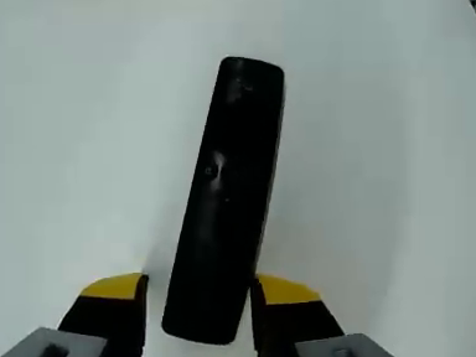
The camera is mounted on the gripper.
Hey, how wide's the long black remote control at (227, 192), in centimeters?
3.8
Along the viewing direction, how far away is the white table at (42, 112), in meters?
0.151
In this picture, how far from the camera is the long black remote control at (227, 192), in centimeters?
12.4
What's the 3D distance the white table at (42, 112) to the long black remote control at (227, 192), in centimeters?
13.0
